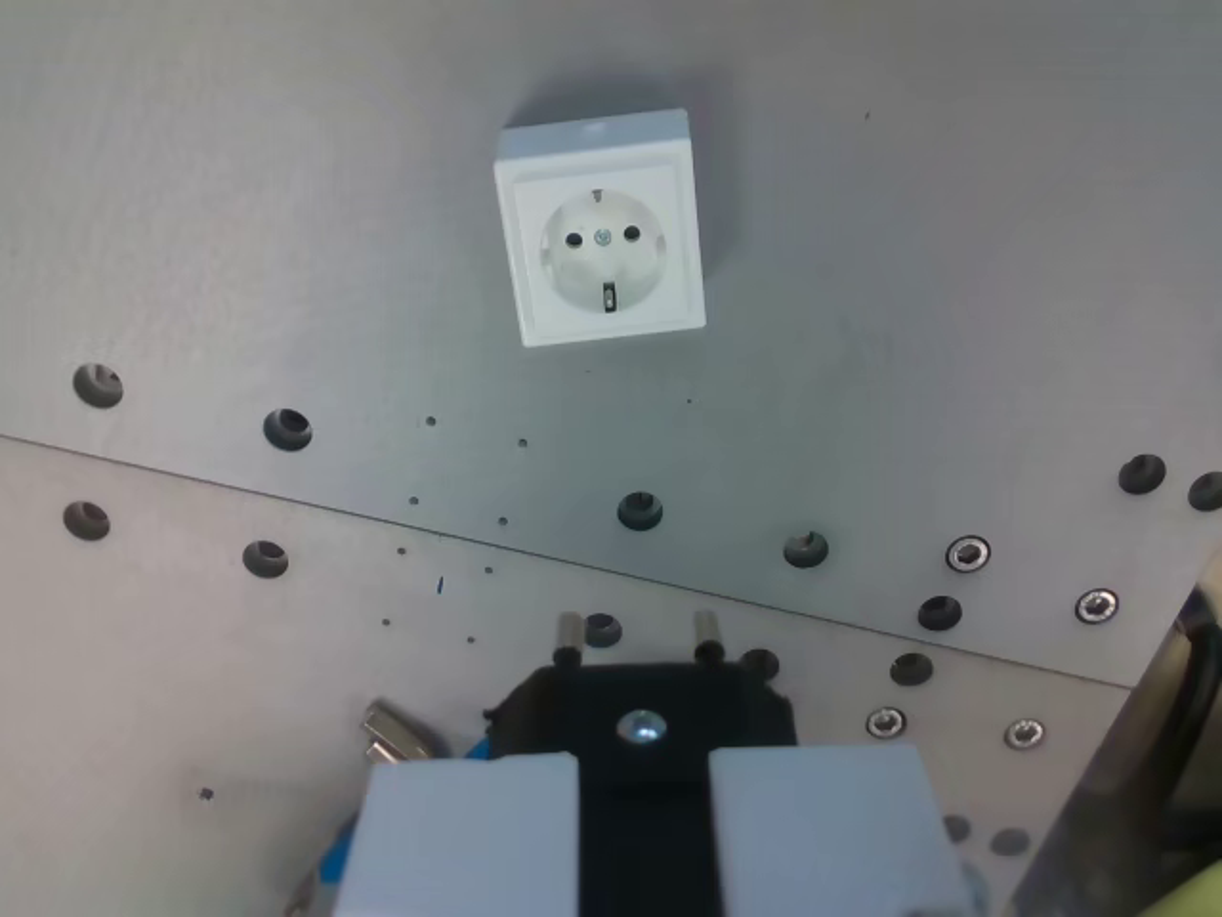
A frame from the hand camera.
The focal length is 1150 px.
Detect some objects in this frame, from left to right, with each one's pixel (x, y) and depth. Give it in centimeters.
white power socket: [600, 214], 36.9 cm
metal screw: [884, 723], 51.5 cm
metal screw: [967, 554], 47.4 cm
metal screw: [1026, 734], 51.9 cm
metal screw: [1096, 606], 48.6 cm

